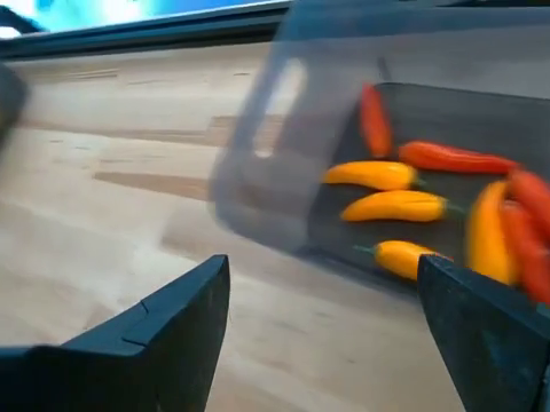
> When you look at this picture and think about how far things are from the camera, which would you say is nearer, pixel (370, 231) or pixel (432, 382)?
That's pixel (432, 382).
> Checking: how far is pixel (157, 92) from pixel (179, 245)?
Looks like 159 millimeters.
> Determine whether pixel (157, 92) is positioned farther from the camera than pixel (499, 316). True or false?
True
> Check: pixel (500, 33) nearer than 300 millimeters to camera? True or false?
True
> Distance of pixel (179, 245) from the lens?
About 279 millimeters.
> From the camera's point of view, is pixel (230, 331) more than 170 millimeters away? True or false?
True
